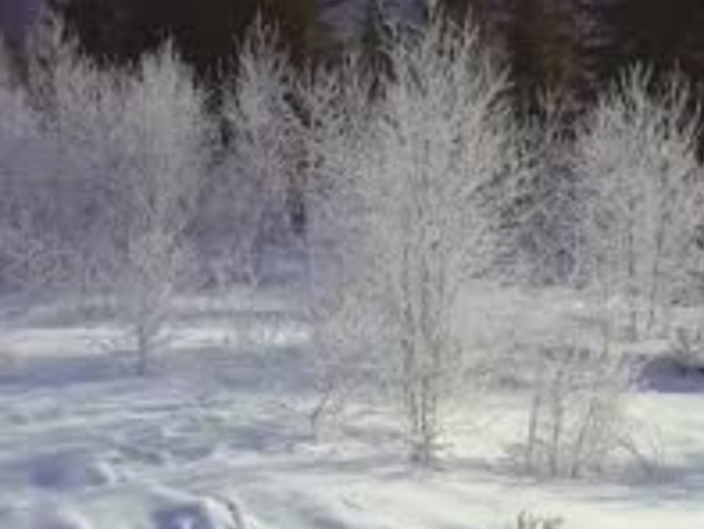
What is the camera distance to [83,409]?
7999 millimetres

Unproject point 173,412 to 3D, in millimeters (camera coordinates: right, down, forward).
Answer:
(-1113, 916, 7981)

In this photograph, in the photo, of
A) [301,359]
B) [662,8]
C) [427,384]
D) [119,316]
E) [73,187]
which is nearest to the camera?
[427,384]

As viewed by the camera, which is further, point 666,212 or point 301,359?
point 666,212

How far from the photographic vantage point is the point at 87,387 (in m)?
8.71

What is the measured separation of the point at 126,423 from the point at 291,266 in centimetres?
852

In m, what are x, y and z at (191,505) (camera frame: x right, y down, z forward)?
(-0.74, 1.10, 5.94)

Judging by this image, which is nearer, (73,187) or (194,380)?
(194,380)

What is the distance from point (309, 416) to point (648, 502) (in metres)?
2.09

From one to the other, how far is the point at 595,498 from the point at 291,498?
6.12 feet

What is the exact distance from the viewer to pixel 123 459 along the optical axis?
22.2 feet

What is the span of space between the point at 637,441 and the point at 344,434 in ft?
7.24

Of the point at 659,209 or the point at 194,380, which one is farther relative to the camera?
the point at 659,209

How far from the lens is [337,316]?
27.8 ft

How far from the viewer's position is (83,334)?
36.3 feet

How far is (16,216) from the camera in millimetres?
17591

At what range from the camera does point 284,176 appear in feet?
61.1

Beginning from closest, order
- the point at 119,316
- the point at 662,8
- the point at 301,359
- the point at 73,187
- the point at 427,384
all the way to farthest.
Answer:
the point at 427,384
the point at 301,359
the point at 119,316
the point at 73,187
the point at 662,8

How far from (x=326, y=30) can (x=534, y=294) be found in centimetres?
1520

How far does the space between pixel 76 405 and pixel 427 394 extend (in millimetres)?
2199

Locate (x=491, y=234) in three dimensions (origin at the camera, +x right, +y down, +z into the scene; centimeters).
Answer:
(98, -22, 945)

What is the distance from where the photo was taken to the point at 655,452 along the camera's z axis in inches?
341

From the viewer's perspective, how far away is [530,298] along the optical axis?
10.4 metres
